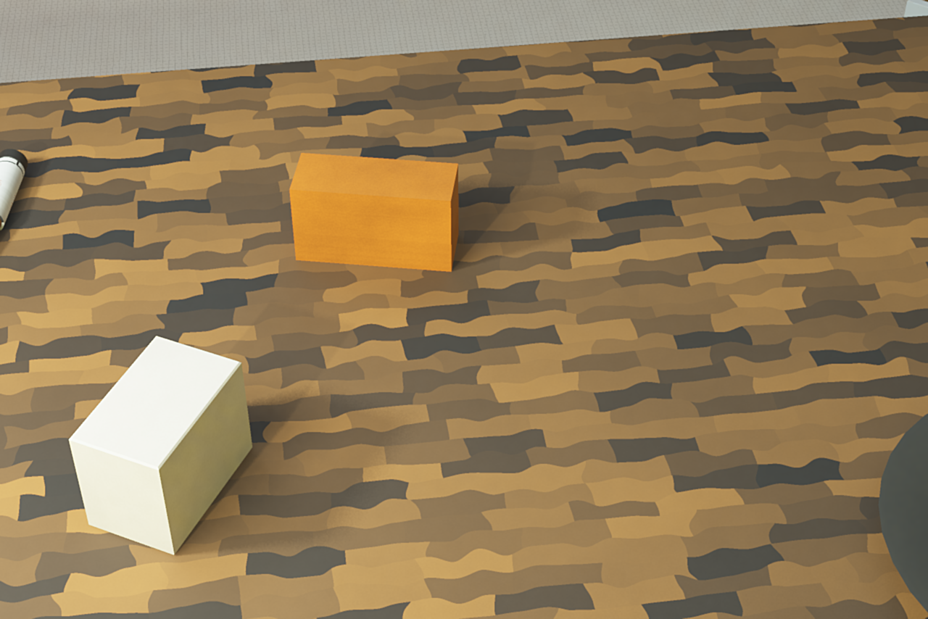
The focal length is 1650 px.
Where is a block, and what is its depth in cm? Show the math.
Pixel: (375, 212)
Edge pixels: (291, 206), (457, 217)
Span in pixels = sqrt((457 - 291)**2 + (217 - 206)**2) = 166 px
Actual span ~ 8.4 cm
Distance = focal length * actual span / span in pixels = 1650 * 8.4 / 166 = 83.5 cm
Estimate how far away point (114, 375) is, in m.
0.786
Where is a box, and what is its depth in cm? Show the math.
Pixel: (162, 444)
Edge pixels: (99, 527), (223, 357)
Span in pixels = sqrt((223 - 99)**2 + (527 - 357)**2) = 210 px
Actual span ~ 9.1 cm
Distance = focal length * actual span / span in pixels = 1650 * 9.1 / 210 = 71.5 cm
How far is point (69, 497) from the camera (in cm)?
72.8
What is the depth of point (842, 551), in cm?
70.4
